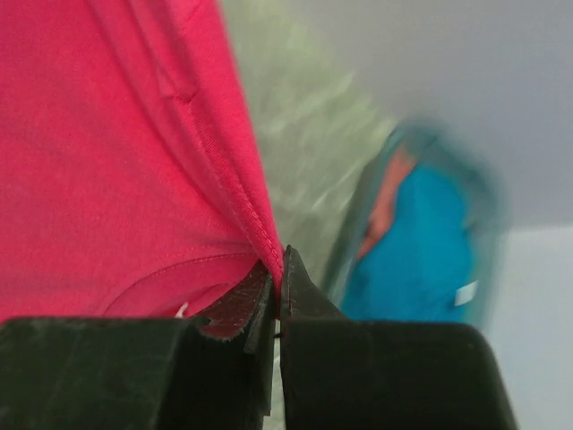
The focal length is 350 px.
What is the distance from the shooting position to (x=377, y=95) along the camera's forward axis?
0.532 metres

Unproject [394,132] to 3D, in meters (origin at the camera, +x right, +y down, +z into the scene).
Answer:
(0.135, -0.109, 0.471)

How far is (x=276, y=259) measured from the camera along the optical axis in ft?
0.420

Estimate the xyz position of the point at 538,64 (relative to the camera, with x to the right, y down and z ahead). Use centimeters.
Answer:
(27.0, -16.3, 38.3)

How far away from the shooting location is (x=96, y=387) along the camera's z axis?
30 millimetres

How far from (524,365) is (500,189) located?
250 mm

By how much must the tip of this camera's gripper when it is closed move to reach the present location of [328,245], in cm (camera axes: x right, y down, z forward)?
(5.4, 2.6, 34.1)

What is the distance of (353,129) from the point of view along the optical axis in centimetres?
54.3

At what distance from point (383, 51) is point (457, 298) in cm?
34.7

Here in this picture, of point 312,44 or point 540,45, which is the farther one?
point 312,44

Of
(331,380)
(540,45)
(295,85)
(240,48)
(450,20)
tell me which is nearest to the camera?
(331,380)

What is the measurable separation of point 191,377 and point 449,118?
53.4 centimetres

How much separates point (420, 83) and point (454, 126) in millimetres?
80

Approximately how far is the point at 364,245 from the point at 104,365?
0.405 m

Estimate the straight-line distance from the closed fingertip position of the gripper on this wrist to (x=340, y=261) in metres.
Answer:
0.310

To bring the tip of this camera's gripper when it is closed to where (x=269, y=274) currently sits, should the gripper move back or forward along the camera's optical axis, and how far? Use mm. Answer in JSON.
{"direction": "back", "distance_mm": 37}

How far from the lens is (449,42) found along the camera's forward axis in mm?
416

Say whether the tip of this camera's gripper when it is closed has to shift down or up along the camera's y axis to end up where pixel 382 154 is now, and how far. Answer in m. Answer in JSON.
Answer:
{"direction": "up", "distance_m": 0.094}

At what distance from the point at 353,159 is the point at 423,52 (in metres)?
0.170

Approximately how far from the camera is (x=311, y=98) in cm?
51.2

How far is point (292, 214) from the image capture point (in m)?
0.470

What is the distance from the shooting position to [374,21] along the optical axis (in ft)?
1.467

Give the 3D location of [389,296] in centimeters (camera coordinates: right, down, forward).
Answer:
(11.2, 9.7, 40.9)

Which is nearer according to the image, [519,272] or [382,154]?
[382,154]

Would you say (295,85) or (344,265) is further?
(295,85)

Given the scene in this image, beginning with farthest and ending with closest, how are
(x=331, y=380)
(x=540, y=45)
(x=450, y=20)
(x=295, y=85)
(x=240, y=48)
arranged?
1. (x=295, y=85)
2. (x=240, y=48)
3. (x=450, y=20)
4. (x=540, y=45)
5. (x=331, y=380)

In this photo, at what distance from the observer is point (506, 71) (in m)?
0.405
